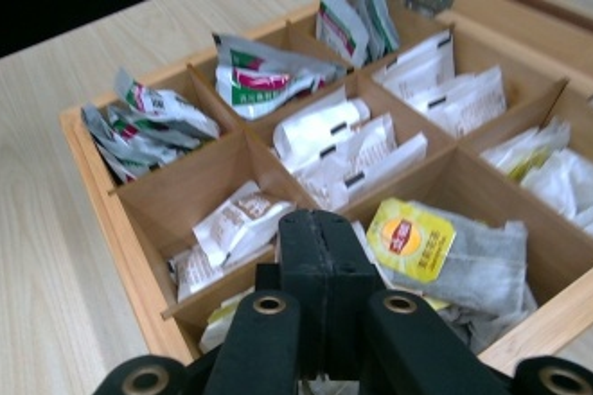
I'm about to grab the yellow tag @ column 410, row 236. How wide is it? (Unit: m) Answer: 0.031 m
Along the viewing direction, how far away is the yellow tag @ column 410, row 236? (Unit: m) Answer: 0.159 m
